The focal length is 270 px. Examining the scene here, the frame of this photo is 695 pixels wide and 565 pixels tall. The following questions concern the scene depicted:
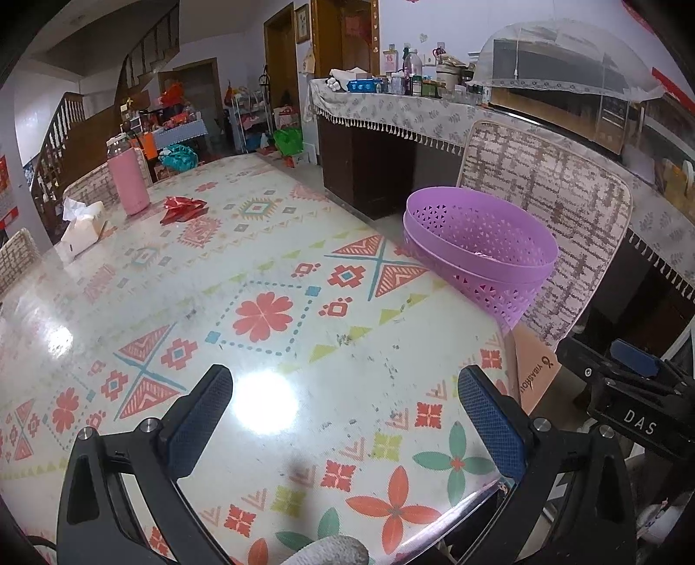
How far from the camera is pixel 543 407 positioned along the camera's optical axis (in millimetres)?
789

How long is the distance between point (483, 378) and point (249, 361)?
0.523 ft

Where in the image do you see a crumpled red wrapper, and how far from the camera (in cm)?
[182, 207], 37.3 cm

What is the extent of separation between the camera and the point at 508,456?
0.059m

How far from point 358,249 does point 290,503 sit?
0.791 ft

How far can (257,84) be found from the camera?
306.7cm

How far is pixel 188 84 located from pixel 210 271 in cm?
510.7

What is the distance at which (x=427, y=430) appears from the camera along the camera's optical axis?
0.144 metres

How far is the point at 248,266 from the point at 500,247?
37.6 cm

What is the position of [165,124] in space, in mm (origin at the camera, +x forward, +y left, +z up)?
(1999, 1977, 1802)

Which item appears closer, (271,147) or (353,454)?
(353,454)

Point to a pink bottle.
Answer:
(127, 178)

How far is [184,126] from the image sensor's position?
2059mm

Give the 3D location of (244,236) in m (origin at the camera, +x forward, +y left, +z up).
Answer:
(0.316, 0.128, 0.066)

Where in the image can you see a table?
(303, 370)

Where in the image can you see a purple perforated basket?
[482,257]

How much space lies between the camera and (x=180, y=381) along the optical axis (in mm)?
171

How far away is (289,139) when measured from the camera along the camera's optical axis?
2.736 m

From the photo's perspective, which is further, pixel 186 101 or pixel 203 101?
pixel 203 101

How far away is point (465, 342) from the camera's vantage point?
0.625 ft
